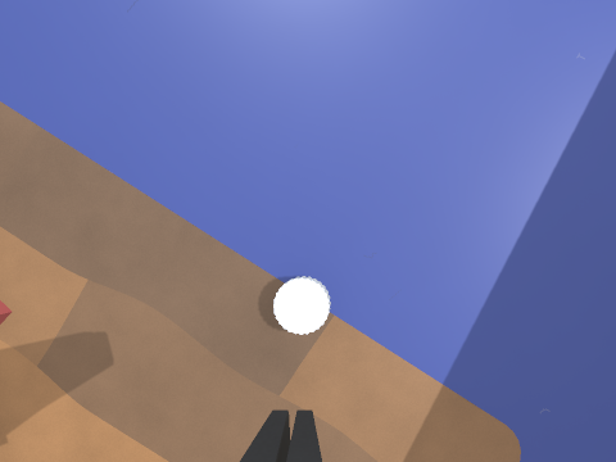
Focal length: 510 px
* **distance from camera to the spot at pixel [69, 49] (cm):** 27.2
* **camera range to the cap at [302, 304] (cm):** 24.9
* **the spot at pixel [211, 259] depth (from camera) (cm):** 26.5
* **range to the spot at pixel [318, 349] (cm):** 26.0
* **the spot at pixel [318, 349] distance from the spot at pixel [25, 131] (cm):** 18.8
